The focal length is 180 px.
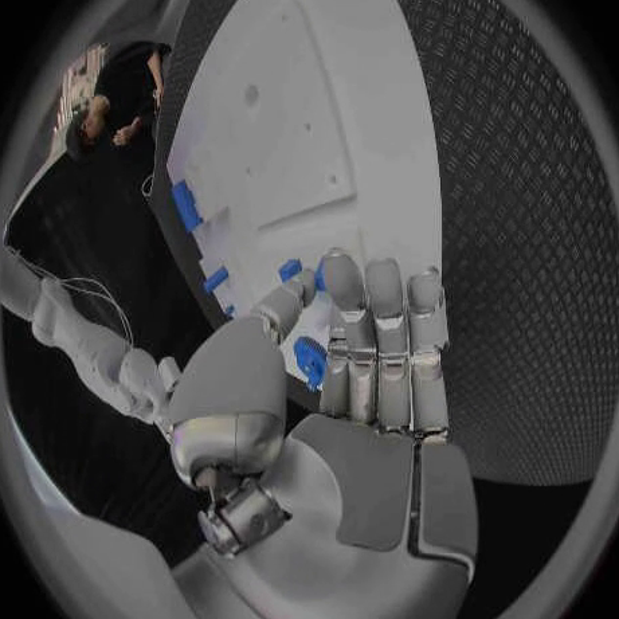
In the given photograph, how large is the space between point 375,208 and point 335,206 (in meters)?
0.029

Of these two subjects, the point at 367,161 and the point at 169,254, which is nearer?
the point at 367,161

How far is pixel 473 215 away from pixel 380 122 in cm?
7.0

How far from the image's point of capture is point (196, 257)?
1.212 ft

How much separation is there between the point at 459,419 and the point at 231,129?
13.03 inches

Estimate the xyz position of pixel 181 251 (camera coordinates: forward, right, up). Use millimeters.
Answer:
(435, -362, 130)

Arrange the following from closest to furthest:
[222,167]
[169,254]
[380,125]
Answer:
[380,125]
[222,167]
[169,254]

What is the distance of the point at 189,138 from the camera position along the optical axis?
0.558 feet

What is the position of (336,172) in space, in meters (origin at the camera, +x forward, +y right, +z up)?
(0.100, 0.016, 0.068)

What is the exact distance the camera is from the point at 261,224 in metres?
0.159

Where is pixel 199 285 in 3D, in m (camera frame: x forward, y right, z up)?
(0.479, -0.323, 0.057)

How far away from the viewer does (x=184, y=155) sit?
0.193 metres

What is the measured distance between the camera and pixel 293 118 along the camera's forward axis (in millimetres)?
95

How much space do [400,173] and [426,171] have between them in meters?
0.015

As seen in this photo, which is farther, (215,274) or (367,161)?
(215,274)

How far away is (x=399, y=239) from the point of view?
0.105 meters

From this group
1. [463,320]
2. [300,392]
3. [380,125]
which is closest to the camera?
[380,125]

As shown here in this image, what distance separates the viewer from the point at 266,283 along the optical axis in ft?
0.706

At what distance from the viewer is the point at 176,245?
0.441 meters

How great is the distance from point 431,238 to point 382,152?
0.051m

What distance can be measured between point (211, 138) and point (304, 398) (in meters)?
0.401

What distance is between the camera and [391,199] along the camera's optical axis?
0.096 metres
